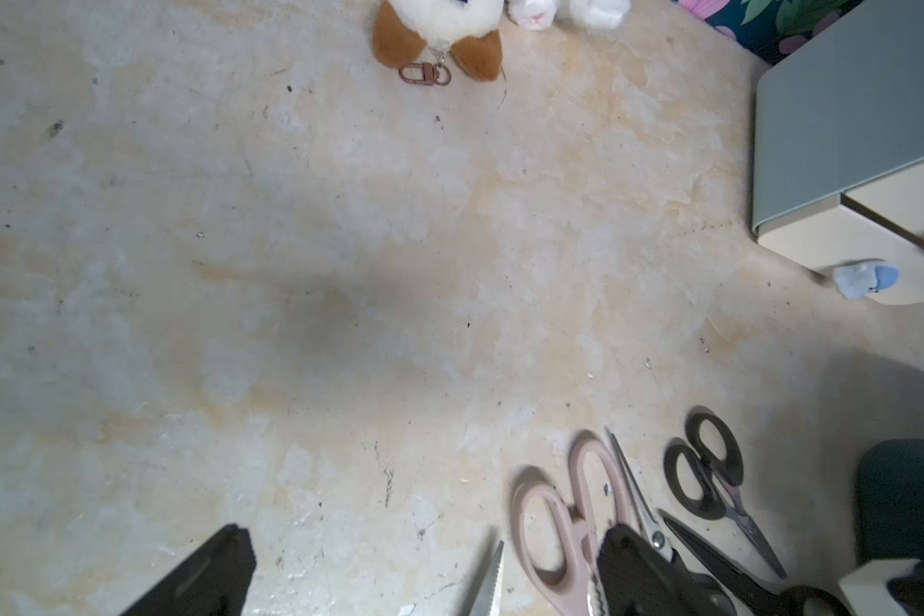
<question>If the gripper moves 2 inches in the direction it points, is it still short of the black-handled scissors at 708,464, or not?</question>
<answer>Yes</answer>
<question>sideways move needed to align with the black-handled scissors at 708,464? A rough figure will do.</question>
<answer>Right 7 inches</answer>
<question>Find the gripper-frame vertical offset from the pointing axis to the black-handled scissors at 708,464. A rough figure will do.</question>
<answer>Down 4 inches</answer>
